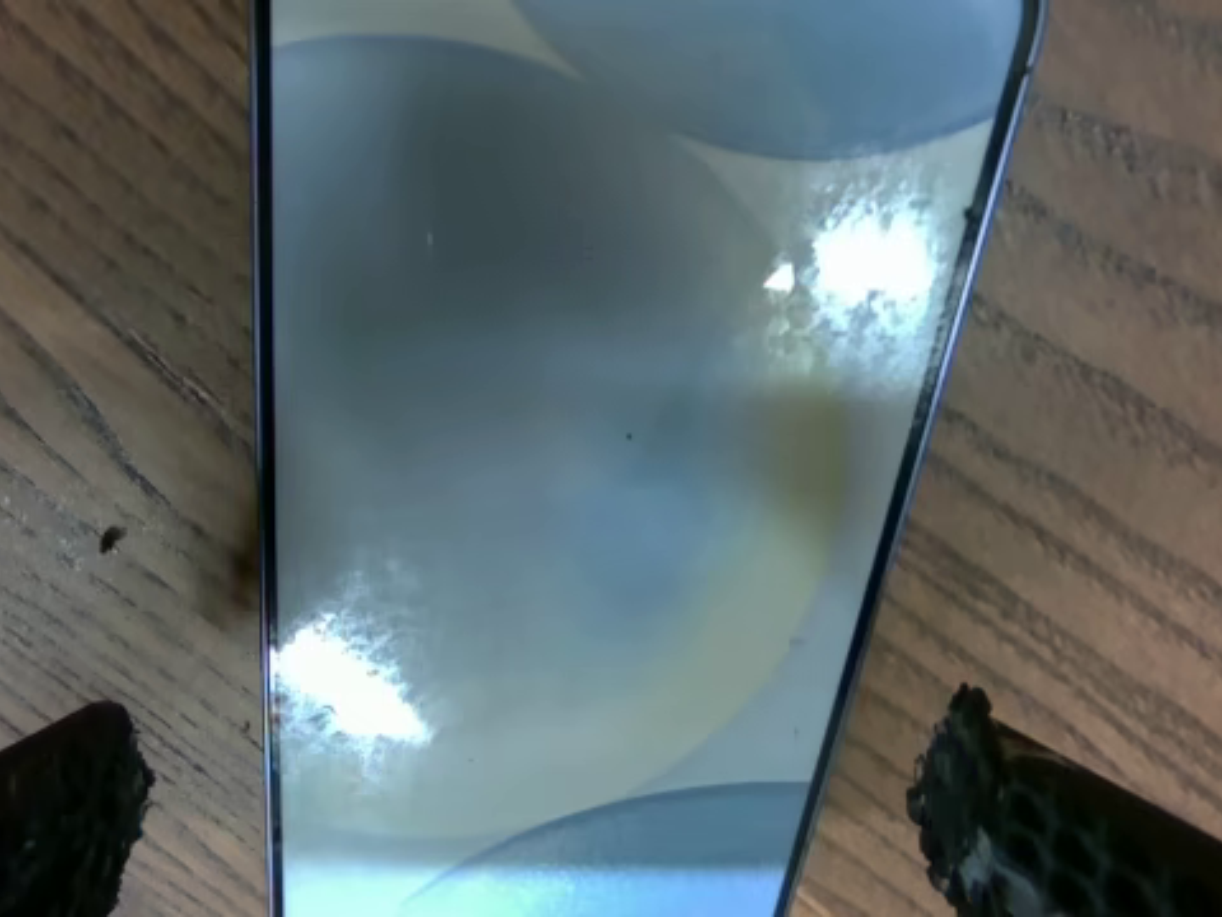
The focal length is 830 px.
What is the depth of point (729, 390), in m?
0.10
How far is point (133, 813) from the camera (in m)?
0.10
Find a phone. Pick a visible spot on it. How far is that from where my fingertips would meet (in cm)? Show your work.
Where the fingertips would meet: at (539, 753), depth: about 9.5 cm
Phone: at (627, 205), depth: about 8.7 cm
Forward = object depth - fingertip depth = 8.7 - 9.5 = -0.8 cm
Right of the fingertips: about 0.9 cm
Down from the fingertips: about -6.1 cm
Straight-line distance = sqrt(forward^2 + right^2 + down^2) = sqrt((-0.8)^2 + 0.9^2 + (-6.1)^2) = 6.2 cm
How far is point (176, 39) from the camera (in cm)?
8.5
